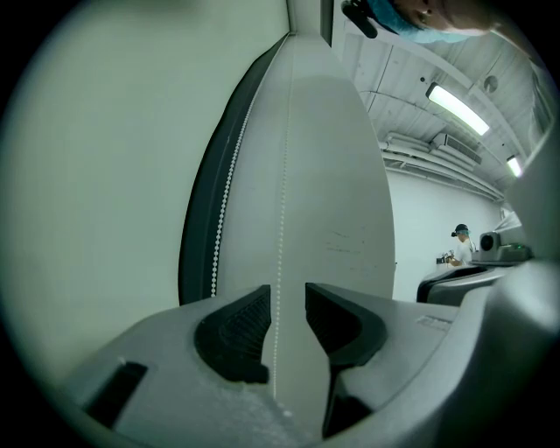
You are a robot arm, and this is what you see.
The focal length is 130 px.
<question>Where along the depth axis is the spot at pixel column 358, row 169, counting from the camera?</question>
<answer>about 6.3 inches</answer>
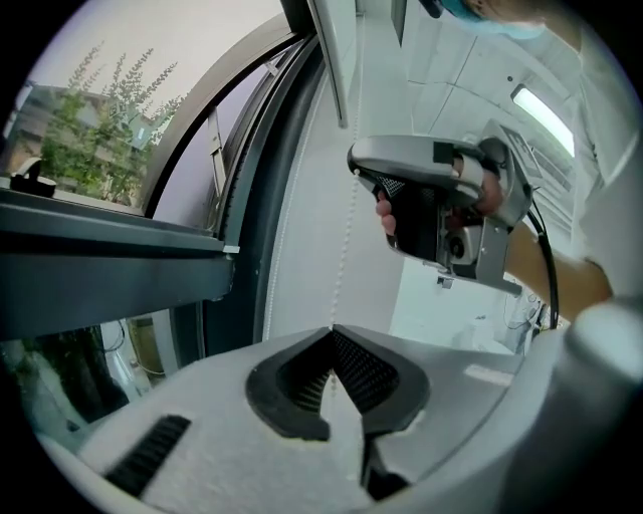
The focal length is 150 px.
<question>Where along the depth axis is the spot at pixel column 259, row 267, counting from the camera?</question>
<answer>about 9.5 inches</answer>
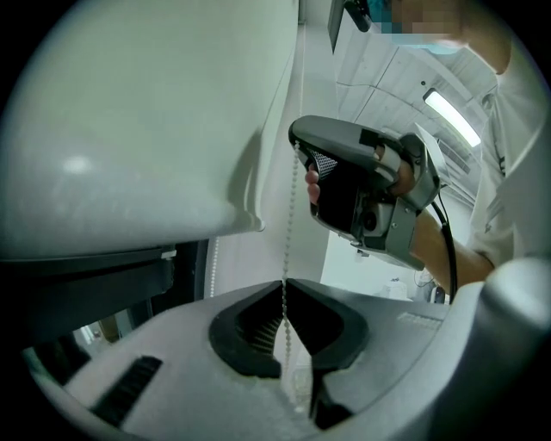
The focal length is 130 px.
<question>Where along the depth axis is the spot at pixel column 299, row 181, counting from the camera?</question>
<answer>about 9.3 inches</answer>
